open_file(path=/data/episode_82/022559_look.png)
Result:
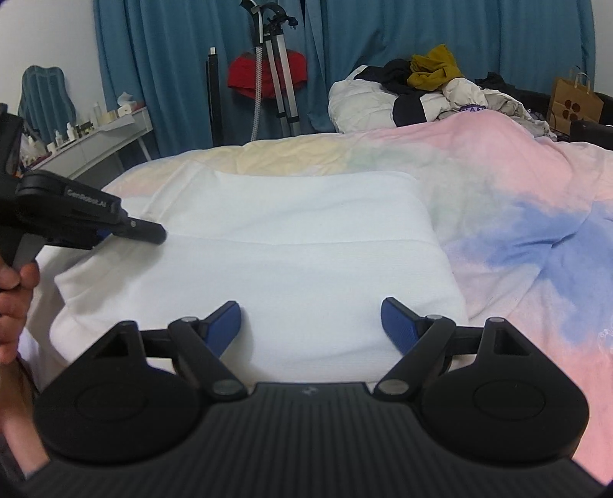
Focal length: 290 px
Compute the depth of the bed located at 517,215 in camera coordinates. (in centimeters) 26.1
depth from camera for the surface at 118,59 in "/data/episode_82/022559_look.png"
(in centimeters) 126.3
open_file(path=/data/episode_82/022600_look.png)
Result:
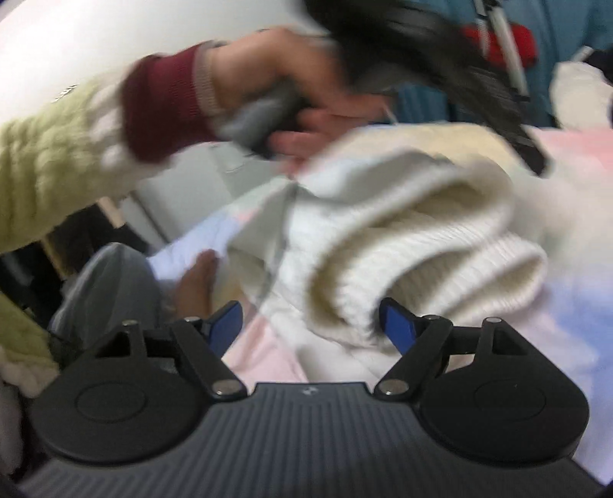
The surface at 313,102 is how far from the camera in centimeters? 15.1
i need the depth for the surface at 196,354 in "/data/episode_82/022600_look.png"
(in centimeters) 6.8
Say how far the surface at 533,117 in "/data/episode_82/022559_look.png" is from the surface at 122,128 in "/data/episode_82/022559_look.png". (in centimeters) 212.4
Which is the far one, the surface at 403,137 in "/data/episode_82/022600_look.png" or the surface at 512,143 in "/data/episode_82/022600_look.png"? surface at 403,137 in "/data/episode_82/022600_look.png"
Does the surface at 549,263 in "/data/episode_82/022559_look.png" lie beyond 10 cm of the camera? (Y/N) Y
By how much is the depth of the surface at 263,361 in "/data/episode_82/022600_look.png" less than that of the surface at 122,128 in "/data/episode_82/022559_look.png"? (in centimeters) 97.4
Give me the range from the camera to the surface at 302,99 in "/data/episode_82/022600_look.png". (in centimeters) 15.1
